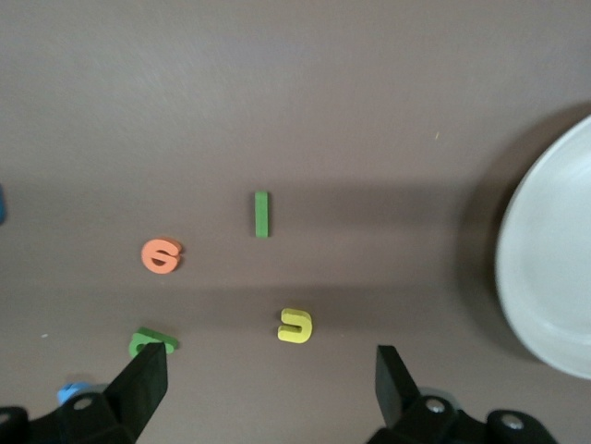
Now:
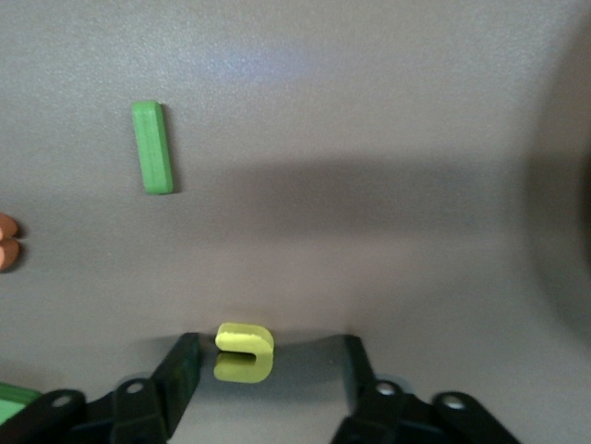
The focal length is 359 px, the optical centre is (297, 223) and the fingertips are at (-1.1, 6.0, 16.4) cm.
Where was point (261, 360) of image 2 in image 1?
[305, 330]
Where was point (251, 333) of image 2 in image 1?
[301, 315]
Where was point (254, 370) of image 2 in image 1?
[300, 335]
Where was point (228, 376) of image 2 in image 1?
[285, 338]
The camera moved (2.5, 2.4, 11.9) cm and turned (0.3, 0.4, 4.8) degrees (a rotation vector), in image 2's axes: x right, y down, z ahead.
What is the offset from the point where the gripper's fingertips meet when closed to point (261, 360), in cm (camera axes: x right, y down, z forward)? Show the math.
In image 1: (305, 330)
Lens distortion: small
With the camera's turn undone = (305, 330) rotated by (-0.3, -0.4, -4.8) degrees = (312, 331)
Shift in x = 312 - 261 = 51 px
Pixels from centre = 312 - 297 = 15 px
Depth = (focal length * move right - pixels from centre * move ahead) / shift = (359 * 2.5 - 15 * 11.9) / 51 = (897.5 - 178.5) / 51 = 719 / 51 = 14.1 cm
Right of the camera = (x - centre x) * depth / focal length = (261 - 297) * 14.1 / 359 = -1.4 cm
Down from the camera = (y - centre y) * depth / focal length = (360 - 223) * 14.1 / 359 = 5.4 cm
Offset = (right, down, depth) - fingertips = (-1.4, 5.4, 14.1) - (-1.1, 6.0, 16.4) = (-0.3, -0.6, -2.3) cm
Between the fingers? yes
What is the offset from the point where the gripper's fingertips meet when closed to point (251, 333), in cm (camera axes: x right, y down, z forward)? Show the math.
In image 1: (301, 315)
Lens distortion: small
With the camera's turn undone = (301, 315) rotated by (-0.3, -0.4, -4.8) degrees = (306, 316)
Shift in x = 306 - 251 = 55 px
Pixels from centre = 306 - 297 = 9 px
Depth = (focal length * move right - pixels from centre * move ahead) / shift = (359 * 2.5 - 9 * 11.9) / 55 = (897.5 - 107.1) / 55 = 790.4 / 55 = 14.4 cm
Right of the camera = (x - centre x) * depth / focal length = (251 - 297) * 14.4 / 359 = -1.8 cm
Down from the camera = (y - centre y) * depth / focal length = (333 - 223) * 14.4 / 359 = 4.4 cm
Offset = (right, down, depth) - fingertips = (-1.8, 4.4, 14.4) - (-1.1, 6.0, 16.4) = (-0.7, -1.6, -2.0) cm
Between the fingers? maybe
